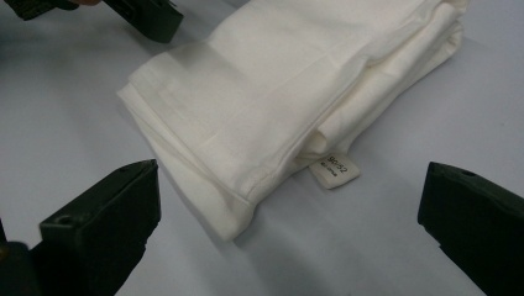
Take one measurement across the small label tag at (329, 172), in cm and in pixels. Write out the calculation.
Physical size ≈ 2.2 cm
Opposite edges: (318, 179), (350, 161)
Size in the image = √((350 - 318)² + (179 - 161)²) = 37 px
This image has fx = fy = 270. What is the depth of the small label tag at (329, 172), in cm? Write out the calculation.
Distance from the camera = focal length × physical size / size in the image = 270 × 2.2 / 37 = 16.1 cm
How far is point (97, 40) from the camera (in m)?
0.253
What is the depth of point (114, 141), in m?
0.187
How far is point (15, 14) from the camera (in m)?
0.296
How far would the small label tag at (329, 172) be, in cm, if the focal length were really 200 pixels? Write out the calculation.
Distance from the camera = focal length × physical size / size in the image = 200 × 2.2 / 37 = 11.9 cm
